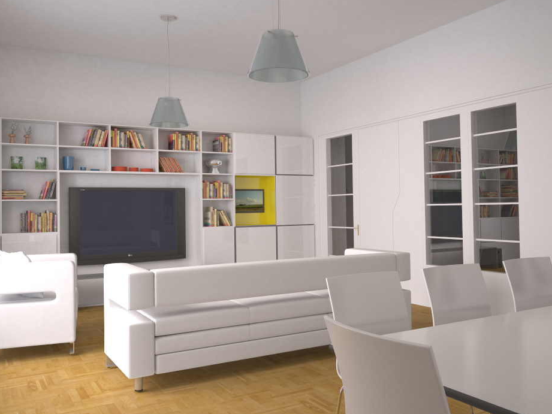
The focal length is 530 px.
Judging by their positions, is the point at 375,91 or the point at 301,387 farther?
the point at 375,91

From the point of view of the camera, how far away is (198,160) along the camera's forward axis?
813 cm

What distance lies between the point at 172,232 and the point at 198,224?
1.33 feet

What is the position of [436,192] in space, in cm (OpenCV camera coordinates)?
(202, -18, 666)

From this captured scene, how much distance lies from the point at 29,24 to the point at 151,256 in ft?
11.4

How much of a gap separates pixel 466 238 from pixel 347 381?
192 inches

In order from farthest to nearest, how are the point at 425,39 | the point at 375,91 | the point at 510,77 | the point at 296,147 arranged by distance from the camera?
the point at 296,147 > the point at 375,91 > the point at 425,39 > the point at 510,77

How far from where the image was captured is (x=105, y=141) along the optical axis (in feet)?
24.2

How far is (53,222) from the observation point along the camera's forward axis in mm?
7072

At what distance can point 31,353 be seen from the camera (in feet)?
16.0

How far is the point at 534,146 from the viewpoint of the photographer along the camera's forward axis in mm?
5416

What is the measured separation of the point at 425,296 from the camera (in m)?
6.80

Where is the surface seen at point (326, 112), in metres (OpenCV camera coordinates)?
(0.83, -1.54, 8.67)

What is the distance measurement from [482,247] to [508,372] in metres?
4.57

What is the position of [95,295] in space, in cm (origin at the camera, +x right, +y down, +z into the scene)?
(-254, 125, 754)

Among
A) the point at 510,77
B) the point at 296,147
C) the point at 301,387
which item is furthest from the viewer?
the point at 296,147

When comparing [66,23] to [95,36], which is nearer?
[66,23]

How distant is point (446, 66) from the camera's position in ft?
21.0

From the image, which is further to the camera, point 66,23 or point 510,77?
point 66,23

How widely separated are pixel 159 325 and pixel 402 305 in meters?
1.80

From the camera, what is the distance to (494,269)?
5.93m

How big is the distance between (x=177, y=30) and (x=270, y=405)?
479 centimetres

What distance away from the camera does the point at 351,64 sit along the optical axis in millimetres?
8061
